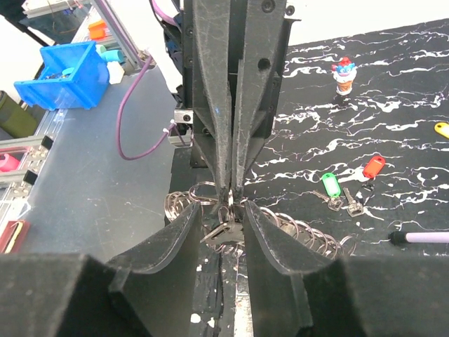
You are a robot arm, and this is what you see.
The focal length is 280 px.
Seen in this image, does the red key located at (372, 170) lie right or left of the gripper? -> right
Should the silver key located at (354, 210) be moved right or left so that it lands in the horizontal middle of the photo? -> left
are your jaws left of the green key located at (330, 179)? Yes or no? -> Yes.
